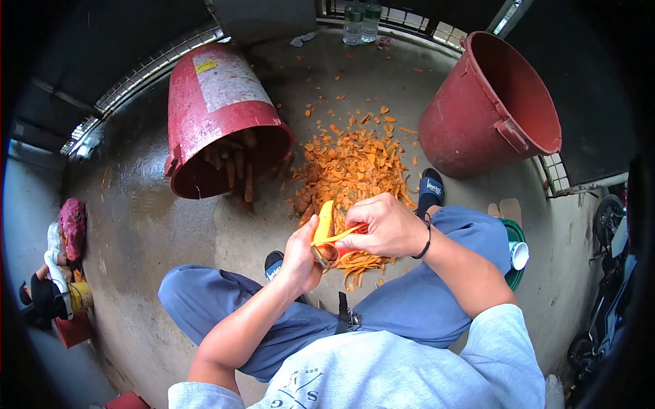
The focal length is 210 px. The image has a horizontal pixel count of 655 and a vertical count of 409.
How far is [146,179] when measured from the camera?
2.804ft

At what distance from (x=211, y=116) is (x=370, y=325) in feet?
2.150

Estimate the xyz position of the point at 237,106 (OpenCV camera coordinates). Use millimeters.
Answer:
(-241, -282, 497)

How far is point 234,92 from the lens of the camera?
1.660ft

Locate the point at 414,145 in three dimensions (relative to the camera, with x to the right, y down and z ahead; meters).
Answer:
(0.394, -0.273, 0.834)

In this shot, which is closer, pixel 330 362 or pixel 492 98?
pixel 330 362

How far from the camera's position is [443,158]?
27.87 inches

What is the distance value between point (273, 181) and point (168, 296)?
624 mm

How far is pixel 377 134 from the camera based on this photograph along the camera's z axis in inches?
32.83

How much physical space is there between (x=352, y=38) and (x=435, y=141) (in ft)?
2.399

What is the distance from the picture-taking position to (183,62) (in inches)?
20.00

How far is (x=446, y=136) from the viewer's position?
1.987 feet

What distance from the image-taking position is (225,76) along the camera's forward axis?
1.669ft

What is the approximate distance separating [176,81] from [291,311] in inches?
33.20

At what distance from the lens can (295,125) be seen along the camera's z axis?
2.853 ft

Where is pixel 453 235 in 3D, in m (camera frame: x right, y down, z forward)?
(0.267, 0.057, 0.373)

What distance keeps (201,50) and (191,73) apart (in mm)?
146

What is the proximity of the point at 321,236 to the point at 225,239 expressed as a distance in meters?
0.644

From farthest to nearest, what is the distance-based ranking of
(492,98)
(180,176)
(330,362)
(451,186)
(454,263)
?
(451,186) → (180,176) → (492,98) → (454,263) → (330,362)

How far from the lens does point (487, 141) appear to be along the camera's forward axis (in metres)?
0.437

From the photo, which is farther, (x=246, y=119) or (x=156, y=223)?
(x=156, y=223)

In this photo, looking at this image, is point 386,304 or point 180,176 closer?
point 386,304

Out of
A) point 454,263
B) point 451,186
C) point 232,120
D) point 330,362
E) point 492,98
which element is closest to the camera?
point 330,362
